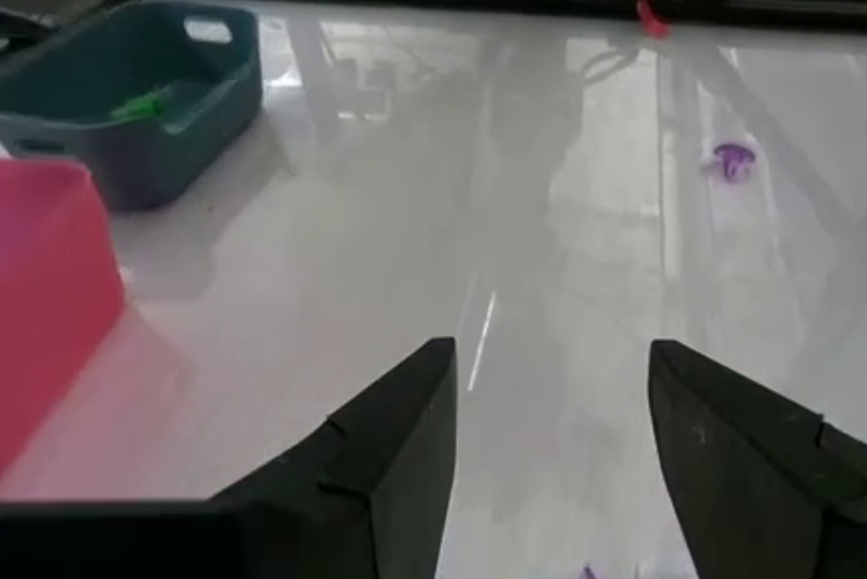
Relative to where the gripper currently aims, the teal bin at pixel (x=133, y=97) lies 9.9 inches left and 0.3 inches up.
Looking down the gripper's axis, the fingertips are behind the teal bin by 13.4 inches.
